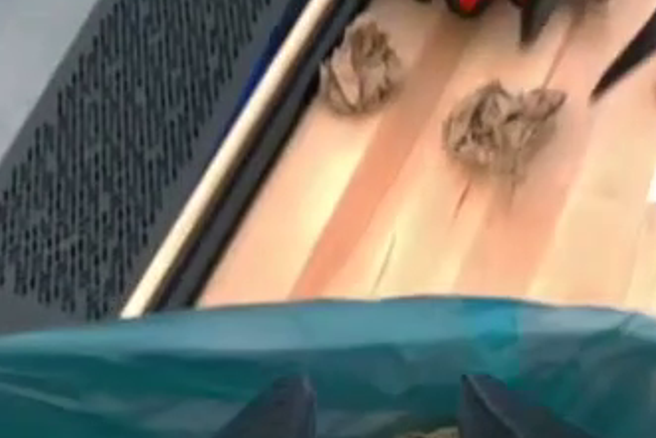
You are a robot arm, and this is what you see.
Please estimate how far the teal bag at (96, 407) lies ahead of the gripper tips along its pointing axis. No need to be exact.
5 centimetres.
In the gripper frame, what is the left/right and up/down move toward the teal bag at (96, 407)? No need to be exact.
7 centimetres to the left, then 3 centimetres down.
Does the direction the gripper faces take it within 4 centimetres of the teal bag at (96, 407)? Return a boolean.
False
